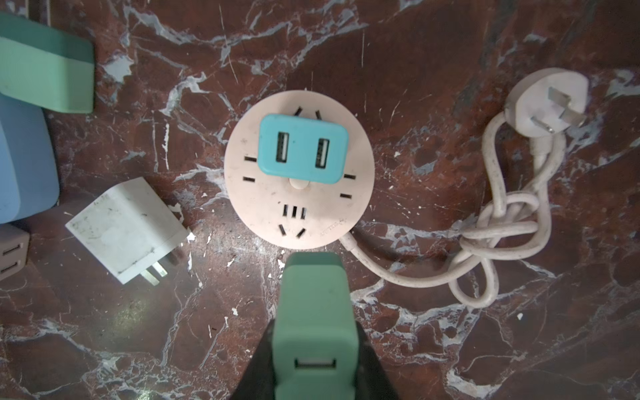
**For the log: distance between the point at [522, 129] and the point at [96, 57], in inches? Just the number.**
11.5

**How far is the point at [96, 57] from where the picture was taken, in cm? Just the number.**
15.7

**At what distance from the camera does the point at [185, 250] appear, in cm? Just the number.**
19.9

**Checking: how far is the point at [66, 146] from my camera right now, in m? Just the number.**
0.174

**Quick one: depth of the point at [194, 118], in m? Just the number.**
0.168

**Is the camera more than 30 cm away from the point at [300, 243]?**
No.

